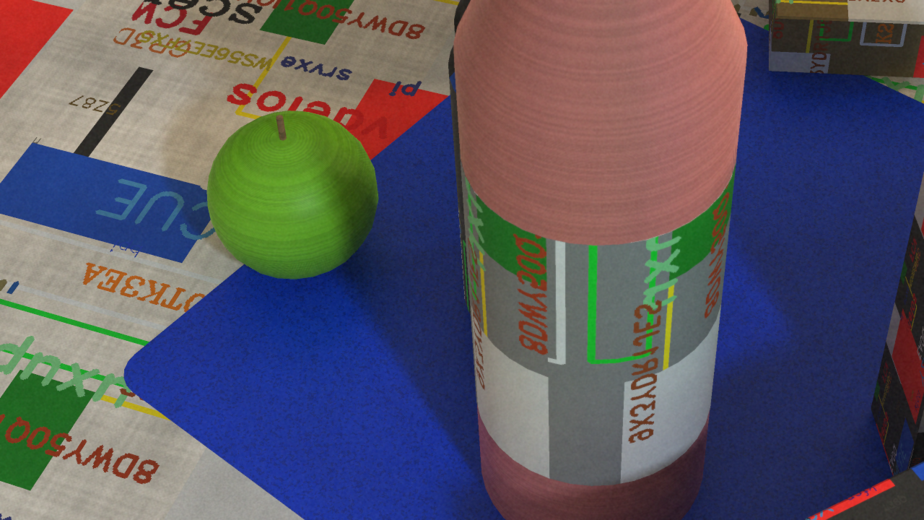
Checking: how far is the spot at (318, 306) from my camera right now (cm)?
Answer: 62.2cm
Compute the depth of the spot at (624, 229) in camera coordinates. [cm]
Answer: 42.9cm
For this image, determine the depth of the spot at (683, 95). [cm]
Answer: 40.7cm
